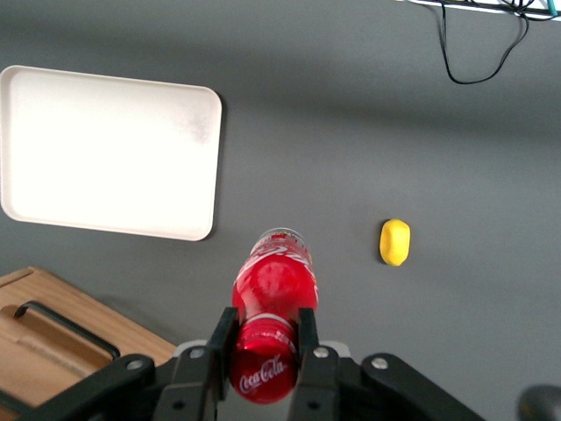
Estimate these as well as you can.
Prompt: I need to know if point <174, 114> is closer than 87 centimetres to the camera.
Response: Yes

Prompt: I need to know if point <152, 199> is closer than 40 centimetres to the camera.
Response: No

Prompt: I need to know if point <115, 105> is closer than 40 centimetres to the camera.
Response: No

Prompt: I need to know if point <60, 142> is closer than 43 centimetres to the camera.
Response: No

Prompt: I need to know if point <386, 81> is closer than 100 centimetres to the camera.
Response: Yes

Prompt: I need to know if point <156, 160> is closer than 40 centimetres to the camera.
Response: No

